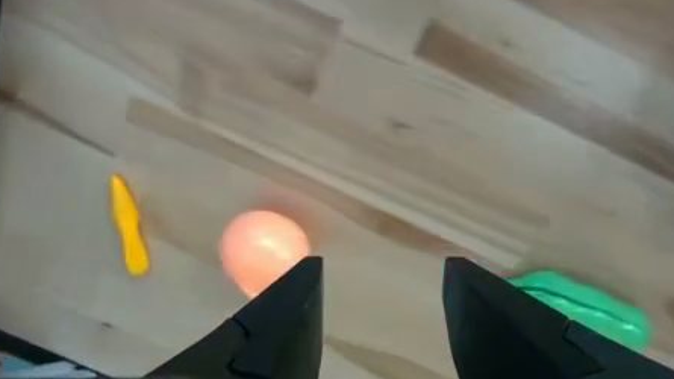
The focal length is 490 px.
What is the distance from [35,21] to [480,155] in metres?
0.261

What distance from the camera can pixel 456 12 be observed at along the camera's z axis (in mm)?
245

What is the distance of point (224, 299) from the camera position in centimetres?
33.6

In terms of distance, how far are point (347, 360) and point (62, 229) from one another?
0.701 ft

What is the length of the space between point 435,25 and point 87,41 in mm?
193

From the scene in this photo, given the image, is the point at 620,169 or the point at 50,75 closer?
the point at 620,169

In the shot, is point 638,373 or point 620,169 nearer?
point 638,373

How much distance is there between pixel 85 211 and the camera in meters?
0.324

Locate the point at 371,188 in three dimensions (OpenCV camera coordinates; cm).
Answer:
(2.1, 0.0, 28.9)

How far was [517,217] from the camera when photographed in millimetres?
282

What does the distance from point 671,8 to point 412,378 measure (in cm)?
26.7

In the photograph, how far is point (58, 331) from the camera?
0.369 metres

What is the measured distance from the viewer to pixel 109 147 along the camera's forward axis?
0.993 feet

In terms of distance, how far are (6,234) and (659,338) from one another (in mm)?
436

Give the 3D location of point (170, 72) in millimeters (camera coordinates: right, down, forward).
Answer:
(-94, -66, 279)

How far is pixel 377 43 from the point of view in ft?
0.842

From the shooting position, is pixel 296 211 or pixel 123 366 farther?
pixel 123 366

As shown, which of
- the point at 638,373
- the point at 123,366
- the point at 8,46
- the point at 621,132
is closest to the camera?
the point at 638,373

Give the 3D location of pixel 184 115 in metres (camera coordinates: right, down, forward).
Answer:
(-0.089, -0.043, 0.289)

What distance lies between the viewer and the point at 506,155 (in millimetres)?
269

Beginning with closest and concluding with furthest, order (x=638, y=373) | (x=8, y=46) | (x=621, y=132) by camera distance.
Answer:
(x=638, y=373)
(x=621, y=132)
(x=8, y=46)

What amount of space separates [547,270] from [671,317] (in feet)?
0.271

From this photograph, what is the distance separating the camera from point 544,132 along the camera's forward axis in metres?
0.261
